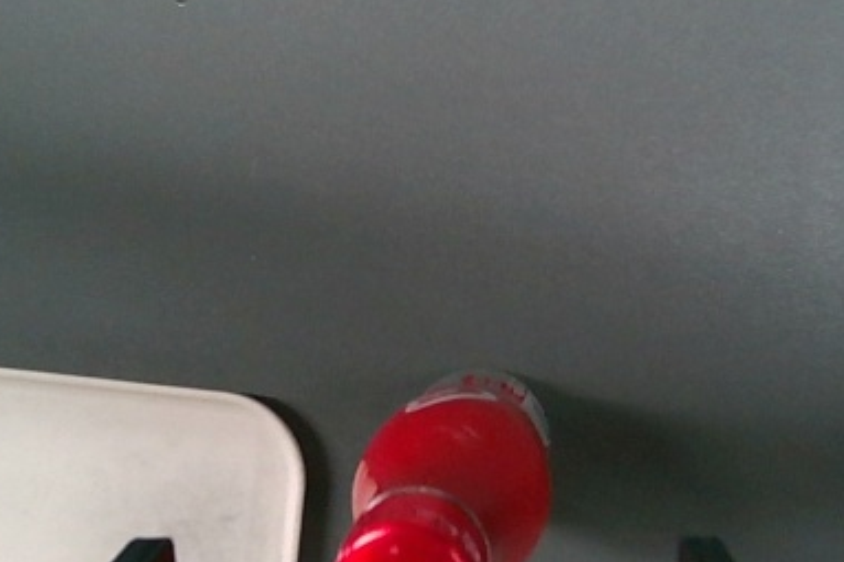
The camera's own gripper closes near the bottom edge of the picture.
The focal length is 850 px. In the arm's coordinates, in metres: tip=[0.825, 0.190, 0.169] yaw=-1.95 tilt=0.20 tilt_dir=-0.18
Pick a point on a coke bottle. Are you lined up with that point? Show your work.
Coke bottle: at (441, 516)
Spot straight below the gripper: (423, 539)
Offset right in the image ≈ 0.003 m
Offset up in the image ≈ 0.002 m
Image right, in the arm's axes = (cos(yaw), sin(yaw)) = (cos(-1.95), sin(-1.95)) = (-0.370, -0.929)
Image up, in the arm's axes = (-sin(yaw), cos(yaw)) = (0.929, -0.370)
Move = offset right * image right + offset up * image up = 0.003 * (-0.370, -0.929) + 0.002 * (0.929, -0.370) = (0.001, -0.004) m
Target = tip + move = (0.825, 0.190) + (0.001, -0.004) = (0.826, 0.186) m
Distance to move = sqrt(0.001^2 + (-0.004)^2) = 0.004 m
Lined up (within 0.02 m)? 0.004 < 0.02, so yes
